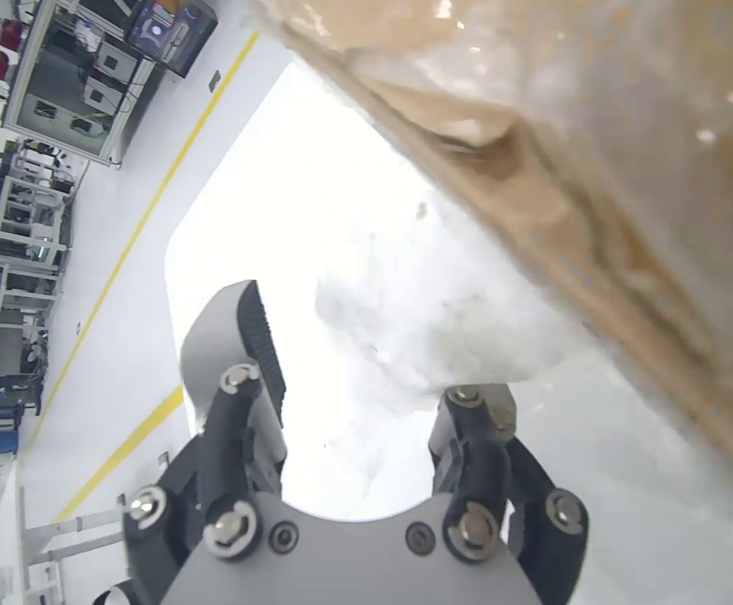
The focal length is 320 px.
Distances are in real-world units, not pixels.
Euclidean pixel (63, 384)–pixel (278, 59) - 367.8 centimetres
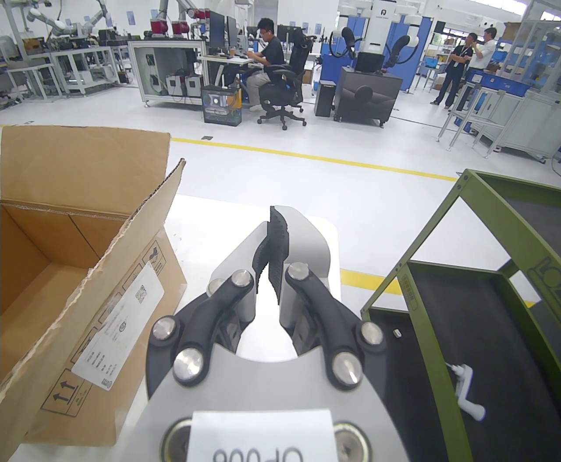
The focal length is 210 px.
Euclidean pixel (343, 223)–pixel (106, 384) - 143.6 centimetres
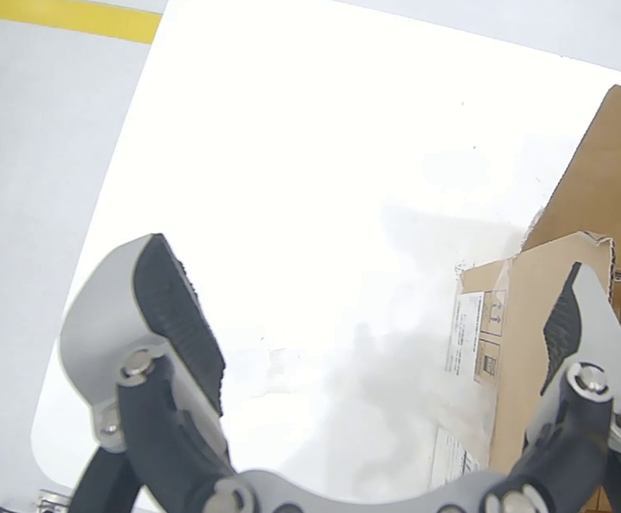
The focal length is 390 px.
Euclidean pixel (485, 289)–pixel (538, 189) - 17.4 centimetres
